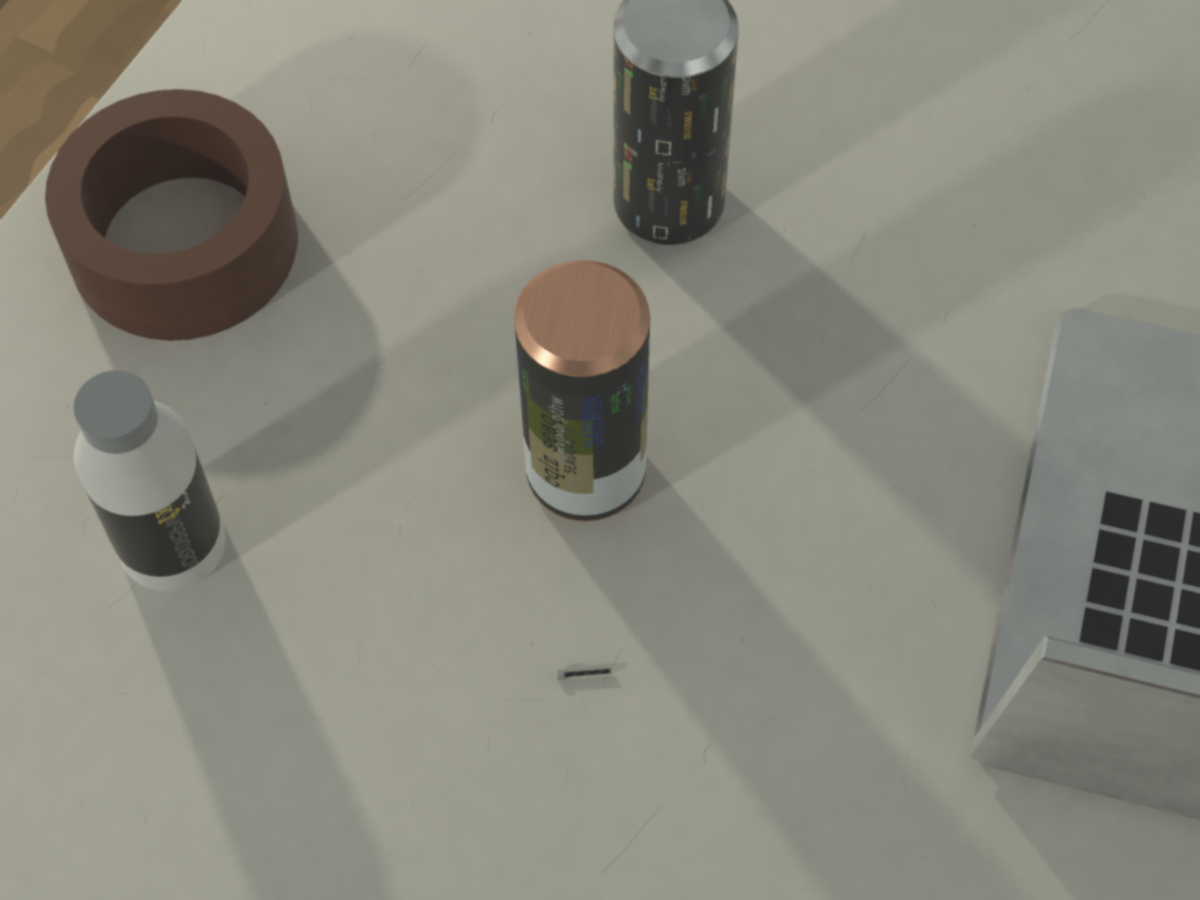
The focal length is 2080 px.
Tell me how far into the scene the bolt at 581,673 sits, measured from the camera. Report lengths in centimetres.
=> About 87.5 cm.
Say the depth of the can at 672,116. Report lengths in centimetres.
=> About 89.0 cm from the camera.
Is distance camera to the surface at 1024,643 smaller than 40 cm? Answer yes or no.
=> no
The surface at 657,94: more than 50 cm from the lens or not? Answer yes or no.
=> yes
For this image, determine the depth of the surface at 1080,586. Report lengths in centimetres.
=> Close to 88.3 cm.
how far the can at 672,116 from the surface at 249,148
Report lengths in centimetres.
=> About 20.1 cm, straight-line.
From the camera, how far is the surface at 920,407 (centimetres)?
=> Somewhere near 93.9 cm.
